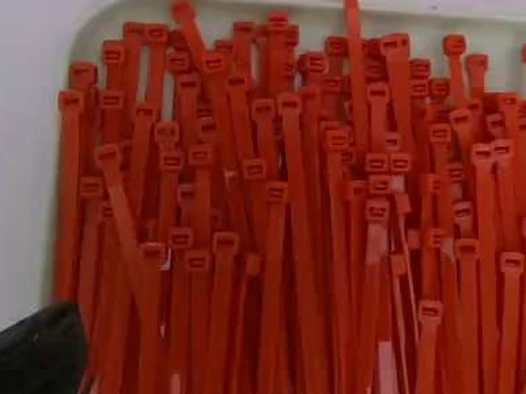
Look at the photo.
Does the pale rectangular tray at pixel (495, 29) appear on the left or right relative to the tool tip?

Right.

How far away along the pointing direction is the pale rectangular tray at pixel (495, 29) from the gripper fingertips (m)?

0.170 m.

